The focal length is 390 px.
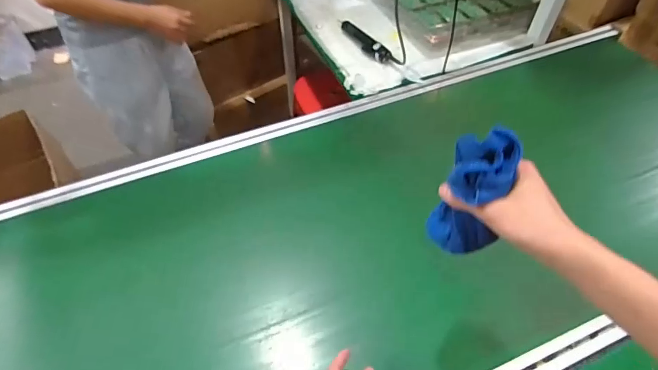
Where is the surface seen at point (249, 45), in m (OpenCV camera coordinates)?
(-0.328, -0.576, 1.612)

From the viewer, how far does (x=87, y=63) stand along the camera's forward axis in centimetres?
101.2

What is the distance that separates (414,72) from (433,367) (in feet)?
2.302

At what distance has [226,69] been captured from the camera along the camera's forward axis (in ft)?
5.351

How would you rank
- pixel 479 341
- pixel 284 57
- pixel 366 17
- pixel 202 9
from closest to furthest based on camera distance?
pixel 479 341 → pixel 366 17 → pixel 202 9 → pixel 284 57

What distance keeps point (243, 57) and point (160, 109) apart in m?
0.543

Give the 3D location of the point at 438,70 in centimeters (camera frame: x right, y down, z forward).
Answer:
(28.0, -29.5, 101.3)

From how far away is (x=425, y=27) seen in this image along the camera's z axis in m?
1.102

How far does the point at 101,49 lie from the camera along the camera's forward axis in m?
1.006

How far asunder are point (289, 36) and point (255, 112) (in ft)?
1.260

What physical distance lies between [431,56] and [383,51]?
126mm

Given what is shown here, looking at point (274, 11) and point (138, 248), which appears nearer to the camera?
point (138, 248)

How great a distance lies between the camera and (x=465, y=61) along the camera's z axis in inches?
42.15

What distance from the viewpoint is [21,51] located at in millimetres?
2191

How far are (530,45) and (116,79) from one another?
1.165m

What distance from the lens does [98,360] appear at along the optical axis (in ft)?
2.358

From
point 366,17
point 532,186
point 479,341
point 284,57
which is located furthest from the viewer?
point 284,57

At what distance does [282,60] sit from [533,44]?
1.005 meters

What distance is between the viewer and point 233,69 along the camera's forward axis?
65.05 inches

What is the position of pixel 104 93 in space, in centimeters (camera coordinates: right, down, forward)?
(-62.2, -25.5, 108.3)

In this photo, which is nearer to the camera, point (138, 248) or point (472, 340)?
point (472, 340)

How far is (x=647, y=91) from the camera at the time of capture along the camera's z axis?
1.029 metres

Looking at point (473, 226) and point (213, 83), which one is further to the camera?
point (213, 83)
